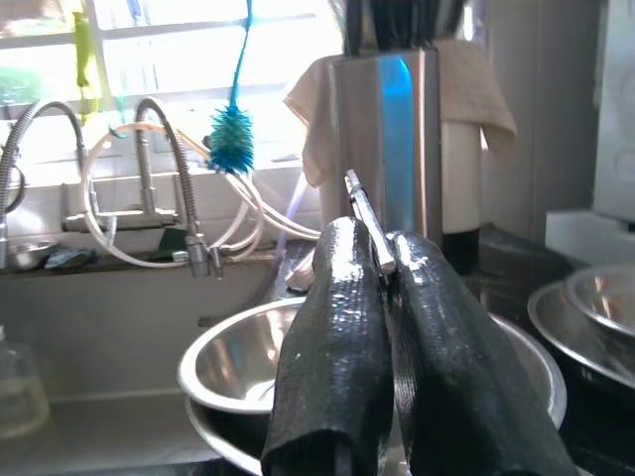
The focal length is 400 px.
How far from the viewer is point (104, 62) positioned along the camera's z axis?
62.1 cm

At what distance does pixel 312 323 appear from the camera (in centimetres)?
6.2

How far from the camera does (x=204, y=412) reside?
0.19m

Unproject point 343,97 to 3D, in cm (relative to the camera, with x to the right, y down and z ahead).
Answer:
(2.6, -13.1, 39.5)

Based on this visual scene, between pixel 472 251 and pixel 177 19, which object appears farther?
pixel 177 19

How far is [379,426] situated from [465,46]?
48.8cm

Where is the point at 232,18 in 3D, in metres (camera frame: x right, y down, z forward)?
(-0.134, -0.332, 0.626)

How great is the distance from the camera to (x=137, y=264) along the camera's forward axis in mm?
582

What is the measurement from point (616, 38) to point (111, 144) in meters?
0.68

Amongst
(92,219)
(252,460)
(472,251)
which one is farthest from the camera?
(92,219)

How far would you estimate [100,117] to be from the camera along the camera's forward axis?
2.001 feet

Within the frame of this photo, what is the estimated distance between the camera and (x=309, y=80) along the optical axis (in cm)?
49.5

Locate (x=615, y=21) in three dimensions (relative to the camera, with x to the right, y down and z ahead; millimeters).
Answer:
(333, -232, 447)

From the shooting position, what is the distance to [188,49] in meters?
0.65

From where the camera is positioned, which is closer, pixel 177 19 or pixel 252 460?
pixel 252 460

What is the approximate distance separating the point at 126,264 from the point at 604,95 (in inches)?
26.87

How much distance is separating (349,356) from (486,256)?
0.49 metres

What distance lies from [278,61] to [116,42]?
0.838 ft

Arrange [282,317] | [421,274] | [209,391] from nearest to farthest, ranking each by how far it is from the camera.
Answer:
[421,274] < [209,391] < [282,317]

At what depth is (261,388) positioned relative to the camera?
0.776 ft

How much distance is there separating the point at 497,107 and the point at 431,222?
0.618ft

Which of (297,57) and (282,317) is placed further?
(297,57)

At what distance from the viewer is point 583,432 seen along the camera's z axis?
0.20m
